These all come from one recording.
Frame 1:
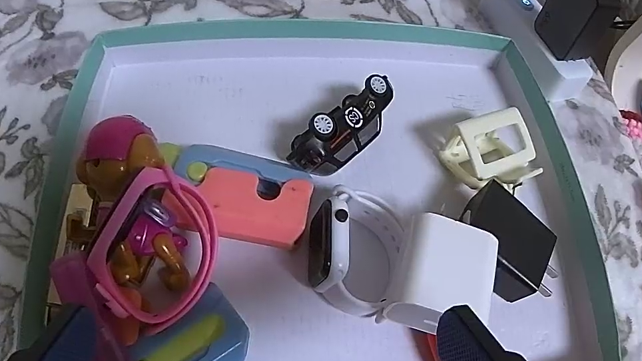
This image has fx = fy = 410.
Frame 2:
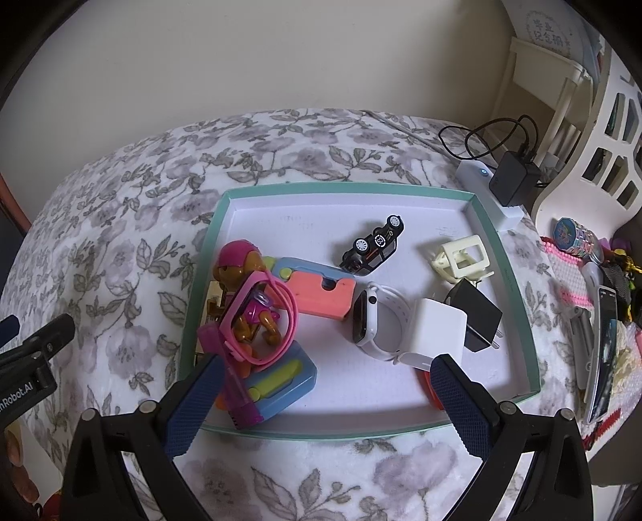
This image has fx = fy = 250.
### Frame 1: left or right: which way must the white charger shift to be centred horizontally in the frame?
Left

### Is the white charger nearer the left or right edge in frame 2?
Right

